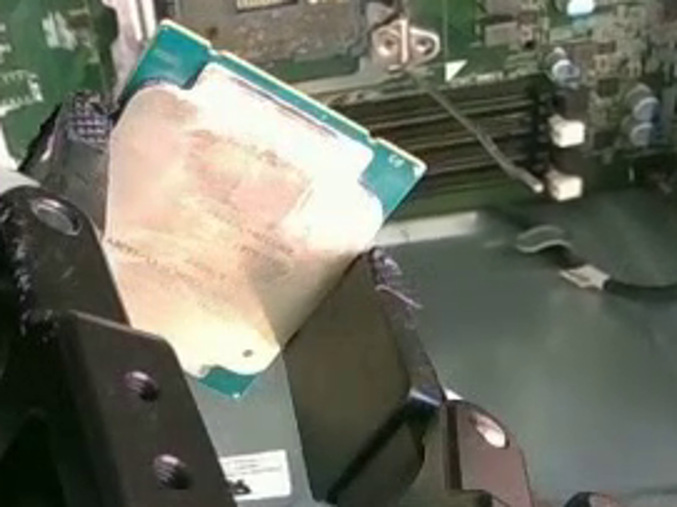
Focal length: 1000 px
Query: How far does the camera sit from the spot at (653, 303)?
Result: Around 12 inches.
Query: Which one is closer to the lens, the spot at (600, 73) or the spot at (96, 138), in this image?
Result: The spot at (96, 138).
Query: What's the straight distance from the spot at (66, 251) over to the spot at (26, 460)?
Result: Around 1 inch.
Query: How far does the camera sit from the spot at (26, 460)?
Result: Around 3 inches.
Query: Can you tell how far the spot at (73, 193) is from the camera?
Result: Around 5 inches.
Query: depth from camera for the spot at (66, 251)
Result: Around 4 inches.
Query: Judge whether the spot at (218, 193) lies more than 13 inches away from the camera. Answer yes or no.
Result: No.
